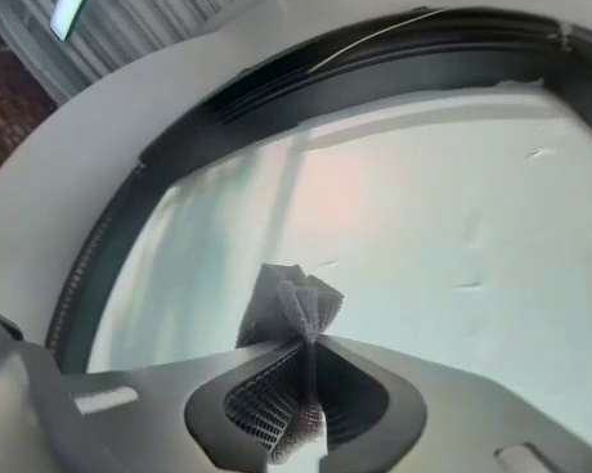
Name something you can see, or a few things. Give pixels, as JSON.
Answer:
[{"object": "cloth", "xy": [288, 303]}]

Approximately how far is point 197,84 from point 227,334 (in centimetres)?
95.6

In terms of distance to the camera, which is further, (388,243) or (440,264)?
(388,243)

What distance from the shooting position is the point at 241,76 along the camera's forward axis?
0.271 metres

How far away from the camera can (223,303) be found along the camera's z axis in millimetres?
175

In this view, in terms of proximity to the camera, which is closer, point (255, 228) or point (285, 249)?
point (285, 249)

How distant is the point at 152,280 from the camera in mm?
261

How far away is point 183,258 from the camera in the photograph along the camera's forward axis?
248 mm

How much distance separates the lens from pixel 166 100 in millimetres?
553

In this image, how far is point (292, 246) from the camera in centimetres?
17.5

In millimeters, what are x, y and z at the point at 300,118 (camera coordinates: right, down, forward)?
(4, -195, 296)

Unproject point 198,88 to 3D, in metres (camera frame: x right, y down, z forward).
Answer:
(-0.418, -0.620, 0.672)

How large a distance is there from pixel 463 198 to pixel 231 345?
0.755 ft

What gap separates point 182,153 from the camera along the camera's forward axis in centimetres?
36.6

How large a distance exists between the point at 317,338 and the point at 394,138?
221 mm

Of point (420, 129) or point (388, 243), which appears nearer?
point (388, 243)

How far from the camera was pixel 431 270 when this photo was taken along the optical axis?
11.1cm

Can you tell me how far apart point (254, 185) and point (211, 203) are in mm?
82
